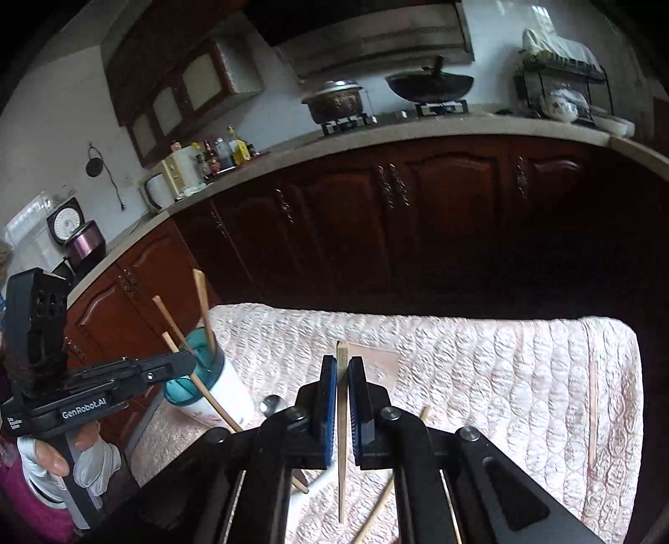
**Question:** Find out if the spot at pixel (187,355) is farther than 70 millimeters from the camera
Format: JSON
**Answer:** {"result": true}

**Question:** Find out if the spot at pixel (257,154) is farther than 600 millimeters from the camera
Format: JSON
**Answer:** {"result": true}

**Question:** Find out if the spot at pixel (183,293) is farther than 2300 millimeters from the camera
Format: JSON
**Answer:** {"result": false}

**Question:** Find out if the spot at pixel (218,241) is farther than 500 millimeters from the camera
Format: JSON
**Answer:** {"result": true}

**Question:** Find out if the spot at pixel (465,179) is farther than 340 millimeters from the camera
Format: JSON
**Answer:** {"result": true}

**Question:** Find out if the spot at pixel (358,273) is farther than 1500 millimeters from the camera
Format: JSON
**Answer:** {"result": false}

